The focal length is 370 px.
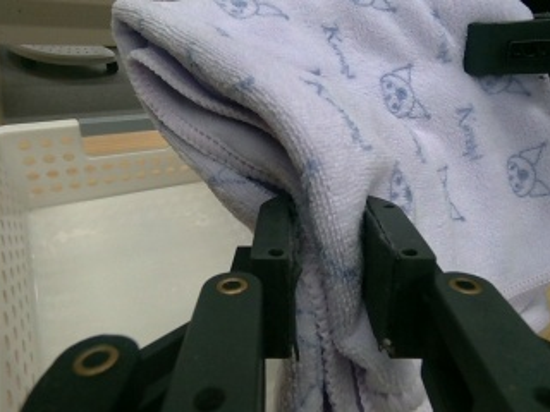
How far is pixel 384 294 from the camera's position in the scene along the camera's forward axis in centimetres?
8.0

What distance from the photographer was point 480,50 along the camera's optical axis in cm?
17.0

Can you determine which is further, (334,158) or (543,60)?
(543,60)

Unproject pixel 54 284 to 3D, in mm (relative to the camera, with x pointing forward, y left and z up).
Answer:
(298, 173, -62)

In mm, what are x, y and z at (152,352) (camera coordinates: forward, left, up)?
(66, 22, -26)

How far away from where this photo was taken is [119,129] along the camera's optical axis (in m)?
0.34

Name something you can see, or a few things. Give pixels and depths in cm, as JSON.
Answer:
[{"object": "basket", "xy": [6, 258], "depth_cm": 23.9}]

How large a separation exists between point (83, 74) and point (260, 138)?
1919 mm

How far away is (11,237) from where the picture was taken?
26.7 cm

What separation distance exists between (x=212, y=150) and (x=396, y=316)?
0.06 m

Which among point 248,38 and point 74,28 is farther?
point 74,28

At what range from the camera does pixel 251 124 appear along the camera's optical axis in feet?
0.33

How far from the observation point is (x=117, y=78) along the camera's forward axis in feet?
5.74

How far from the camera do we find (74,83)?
5.381 ft

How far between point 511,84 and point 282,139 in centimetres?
14.9

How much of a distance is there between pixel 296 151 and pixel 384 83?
0.278ft

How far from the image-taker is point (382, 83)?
0.15 m

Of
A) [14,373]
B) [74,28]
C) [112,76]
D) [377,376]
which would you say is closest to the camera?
[377,376]
